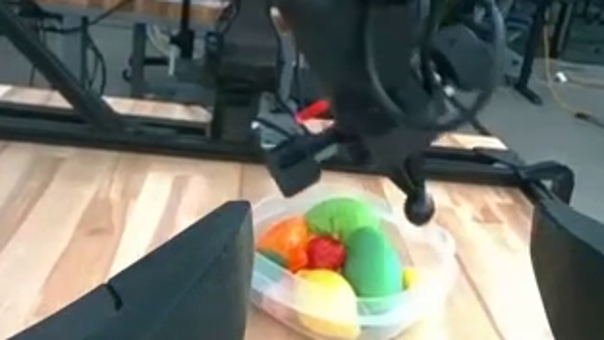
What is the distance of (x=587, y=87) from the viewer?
16.207 feet

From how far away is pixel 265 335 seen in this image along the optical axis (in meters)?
0.467

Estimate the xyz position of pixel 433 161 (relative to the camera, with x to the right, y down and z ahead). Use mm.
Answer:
(170, -12, 799)

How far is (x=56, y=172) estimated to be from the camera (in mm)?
657

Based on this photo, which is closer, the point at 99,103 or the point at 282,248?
the point at 282,248

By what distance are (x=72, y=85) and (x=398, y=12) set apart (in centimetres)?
47.3

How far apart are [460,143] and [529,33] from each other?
4.065 meters

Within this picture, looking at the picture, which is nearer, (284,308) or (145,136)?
(284,308)

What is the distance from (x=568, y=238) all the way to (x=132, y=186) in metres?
0.598

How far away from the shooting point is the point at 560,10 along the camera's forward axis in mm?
4545

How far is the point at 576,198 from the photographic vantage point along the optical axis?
284.8 centimetres

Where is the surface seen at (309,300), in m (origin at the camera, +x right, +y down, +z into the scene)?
(0.006, 0.090, 0.445)

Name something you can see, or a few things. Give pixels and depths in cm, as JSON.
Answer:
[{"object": "tupperware", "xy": [344, 265], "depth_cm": 48.8}]

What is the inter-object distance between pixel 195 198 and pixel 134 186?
0.210 feet

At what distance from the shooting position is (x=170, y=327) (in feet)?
0.222

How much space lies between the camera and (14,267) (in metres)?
0.507

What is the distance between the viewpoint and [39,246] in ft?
1.757

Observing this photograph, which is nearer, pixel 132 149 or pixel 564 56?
pixel 132 149
